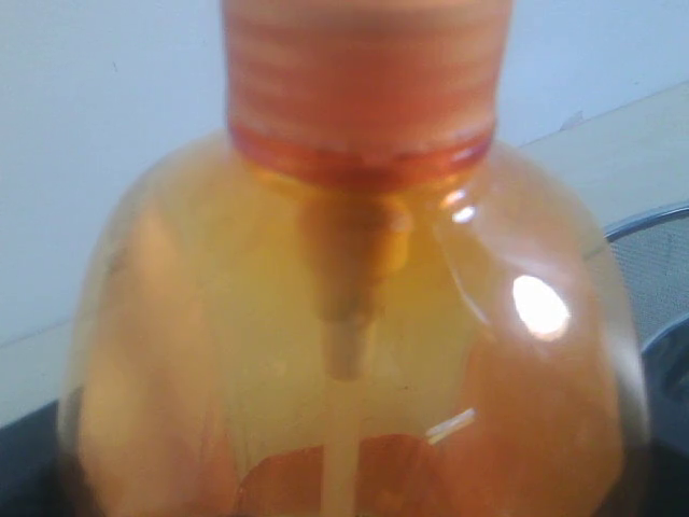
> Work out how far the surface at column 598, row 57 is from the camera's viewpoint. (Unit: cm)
42.5 cm.
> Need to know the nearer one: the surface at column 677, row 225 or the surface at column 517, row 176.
The surface at column 677, row 225.
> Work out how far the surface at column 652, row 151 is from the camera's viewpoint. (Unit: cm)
40.9 cm.
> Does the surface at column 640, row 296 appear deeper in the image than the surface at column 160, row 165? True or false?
False.
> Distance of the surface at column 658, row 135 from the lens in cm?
42.3 cm.
